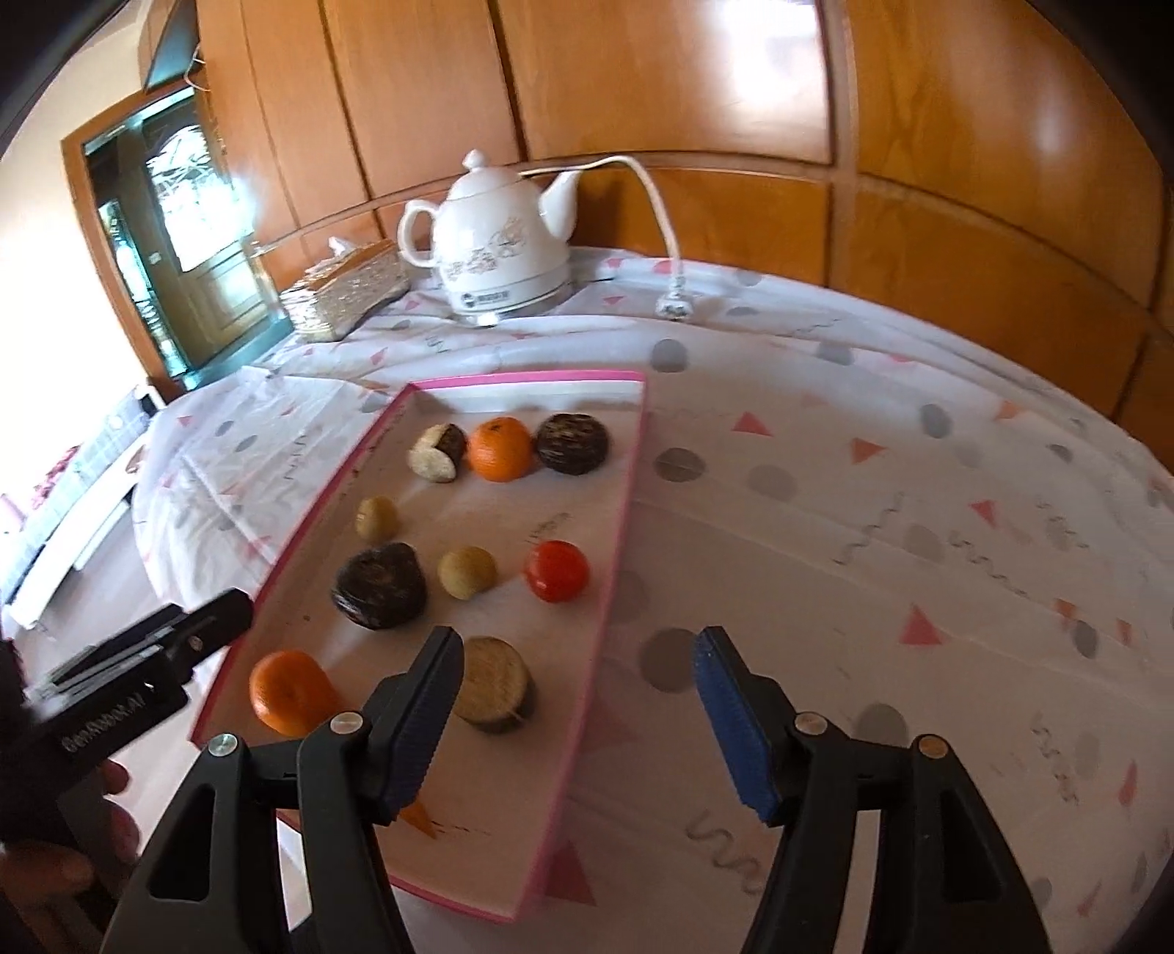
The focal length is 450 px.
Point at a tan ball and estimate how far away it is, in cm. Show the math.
Position in the image: (467, 573)
Edge pixels: (440, 585), (494, 558)
Apparent size = sqrt((494 - 440)^2 + (585 - 558)^2) = 60 px
Actual size ≈ 3.0 cm
Depth = focal length * actual size / apparent size = 450 * 3.0 / 60 = 22.5 cm
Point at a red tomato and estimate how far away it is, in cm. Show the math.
Position in the image: (556, 571)
Edge pixels: (523, 572), (590, 572)
Apparent size = 590 - 523 = 67 px
Actual size ≈ 3.1 cm
Depth = focal length * actual size / apparent size = 450 * 3.1 / 67 = 20.8 cm
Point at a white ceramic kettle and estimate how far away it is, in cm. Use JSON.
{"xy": [503, 246], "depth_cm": 40.1}
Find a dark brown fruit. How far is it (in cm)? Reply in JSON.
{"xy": [380, 585], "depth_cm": 20.2}
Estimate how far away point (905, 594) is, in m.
0.190
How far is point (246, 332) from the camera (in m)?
3.078
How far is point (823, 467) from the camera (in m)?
0.256
